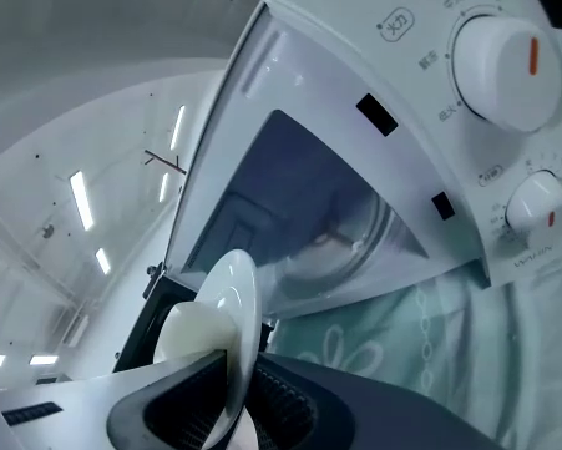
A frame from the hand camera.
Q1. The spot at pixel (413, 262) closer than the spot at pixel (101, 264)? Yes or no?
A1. Yes.

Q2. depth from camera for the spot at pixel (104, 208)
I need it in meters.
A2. Approx. 2.95 m.

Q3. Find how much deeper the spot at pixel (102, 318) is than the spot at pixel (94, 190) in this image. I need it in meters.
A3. Approx. 0.57 m.

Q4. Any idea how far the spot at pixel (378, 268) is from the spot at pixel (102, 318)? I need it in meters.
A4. Approx. 5.95 m.

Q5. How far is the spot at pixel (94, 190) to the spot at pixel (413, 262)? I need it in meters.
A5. Approx. 4.38 m.

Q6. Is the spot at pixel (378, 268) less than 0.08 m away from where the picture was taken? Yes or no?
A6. No.

